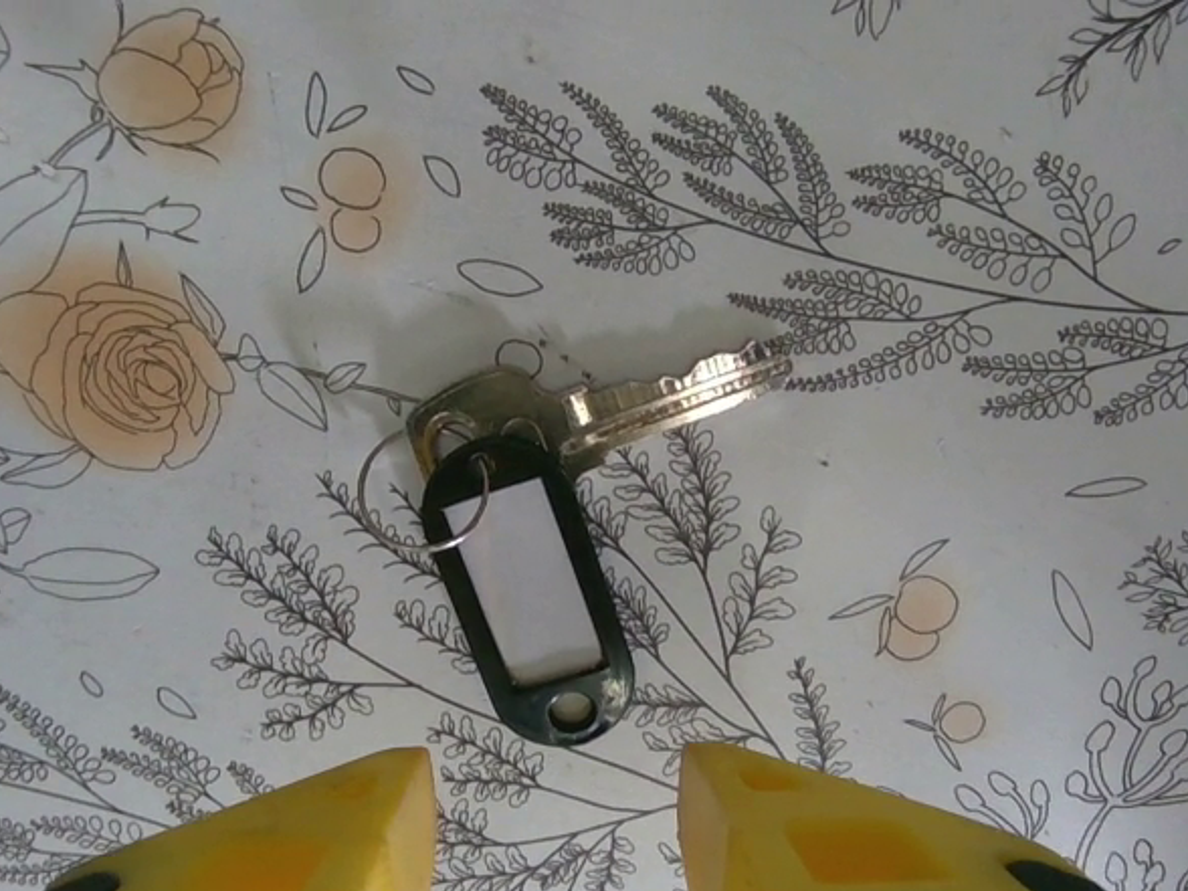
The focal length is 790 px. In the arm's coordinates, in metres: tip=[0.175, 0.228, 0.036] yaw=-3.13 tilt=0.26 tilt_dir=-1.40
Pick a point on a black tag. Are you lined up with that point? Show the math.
Black tag: pixel (520, 586)
Going straight down, the gripper lands at: (563, 697)
Offset right in the picture ≈ -0.006 m
Offset up in the picture ≈ 0.017 m
Picture right, in the arm's axes = (cos(yaw), sin(yaw)) = (cos(-3.13), sin(-3.13)) = (-1.000, -0.012)
Picture up, in the arm's axes = (-sin(yaw), cos(yaw)) = (0.012, -1.000)
Move = offset right * picture right + offset up * picture up = -0.006 * (-1.000, -0.012) + 0.017 * (0.012, -1.000) = (0.006, -0.017) m
Target = tip + move = (0.175, 0.228) + (0.006, -0.017) = (0.181, 0.211) m
Distance to move = sqrt(0.006^2 + (-0.017)^2) = 0.018 m
Lined up (within 0.02 m)? 0.018 < 0.02, so yes
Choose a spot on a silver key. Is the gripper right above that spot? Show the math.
Silver key: pixel (675, 401)
Going straight down, the gripper lands at: (563, 697)
Offset right in the picture ≈ 0.015 m
Offset up in the picture ≈ 0.043 m
Picture right, in the arm's axes = (cos(yaw), sin(yaw)) = (cos(-3.13), sin(-3.13)) = (-1.000, -0.012)
Picture up, in the arm's axes = (-sin(yaw), cos(yaw)) = (0.012, -1.000)
Move = offset right * picture right + offset up * picture up = 0.015 * (-1.000, -0.012) + 0.043 * (0.012, -1.000) = (-0.014, -0.043) m
Target = tip + move = (0.175, 0.228) + (-0.014, -0.043) = (0.161, 0.185) m
Distance to move = sqrt((-0.014)^2 + (-0.043)^2) = 0.045 m
Lined up (within 0.02 m)? 0.045 >= 0.02, so no
